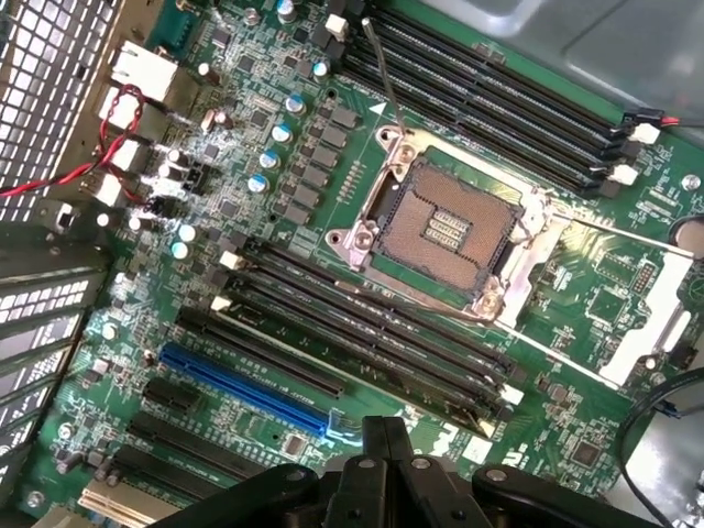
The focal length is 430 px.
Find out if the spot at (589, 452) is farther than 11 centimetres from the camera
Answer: Yes
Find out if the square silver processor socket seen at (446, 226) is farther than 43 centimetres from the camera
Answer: No
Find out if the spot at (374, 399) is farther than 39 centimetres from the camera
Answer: No
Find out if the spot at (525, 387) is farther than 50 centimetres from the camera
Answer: No
